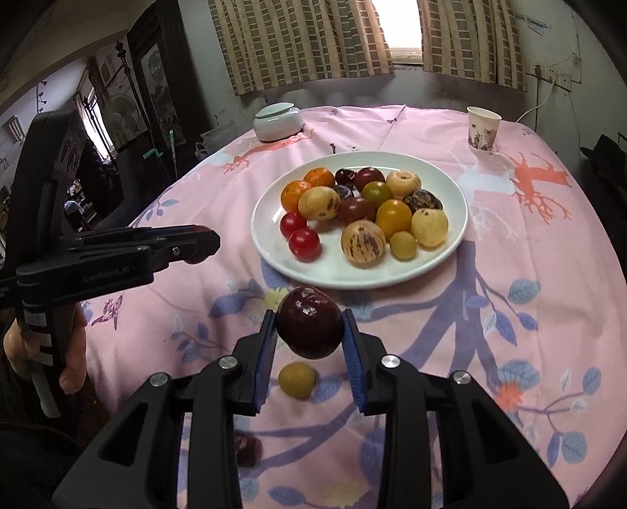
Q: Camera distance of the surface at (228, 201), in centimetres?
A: About 39.3 cm
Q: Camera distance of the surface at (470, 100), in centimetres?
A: About 74.3 cm
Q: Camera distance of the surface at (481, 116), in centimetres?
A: About 29.4 cm
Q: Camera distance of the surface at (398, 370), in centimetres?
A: About 7.2 cm
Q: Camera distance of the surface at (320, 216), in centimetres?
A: About 25.5 cm
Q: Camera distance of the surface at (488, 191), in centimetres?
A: About 26.9 cm
